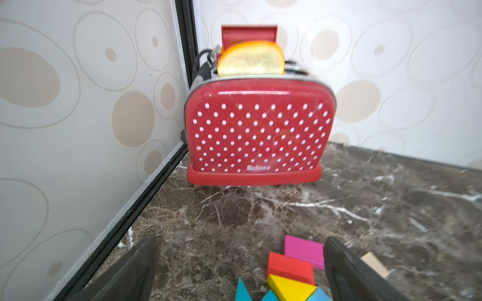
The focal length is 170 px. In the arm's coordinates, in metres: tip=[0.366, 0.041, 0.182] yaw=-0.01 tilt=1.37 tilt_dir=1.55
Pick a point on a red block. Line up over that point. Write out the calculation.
Red block: at (285, 267)
Going straight down, the gripper lands: below the image
Error right in the image: about 0.070 m
Error up in the image: about 0.043 m
Image right, in the arm's axes = (cos(yaw), sin(yaw)) = (cos(-0.01), sin(-0.01)) = (1.000, -0.010)
Image up, in the arm's axes = (-sin(yaw), cos(yaw)) = (0.010, 1.000)
Move = error right * image right + error up * image up = 0.070 * (1.000, -0.010) + 0.043 * (0.010, 1.000) = (0.070, 0.042) m
New position = tip + move = (0.366, 0.041) + (0.070, 0.042) = (0.436, 0.083) m
Distance to move = sqrt(0.070^2 + 0.042^2) = 0.082 m
Lined up before moving (within 0.02 m)? 0.082 >= 0.02, so no
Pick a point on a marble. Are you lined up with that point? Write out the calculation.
Marble: at (218, 229)
Going straight down, the gripper lands: below the image
Error right in the image: about -0.028 m
Error up in the image: about 0.100 m
Image right, in the arm's axes = (cos(yaw), sin(yaw)) = (cos(-0.01), sin(-0.01)) = (1.000, -0.010)
Image up, in the arm's axes = (-sin(yaw), cos(yaw)) = (0.010, 1.000)
Move = error right * image right + error up * image up = -0.028 * (1.000, -0.010) + 0.100 * (0.010, 1.000) = (-0.027, 0.100) m
New position = tip + move = (0.366, 0.041) + (-0.027, 0.100) = (0.339, 0.141) m
Distance to move = sqrt((-0.027)^2 + 0.100^2) = 0.104 m
Lined up (within 0.02 m)? 0.104 >= 0.02, so no
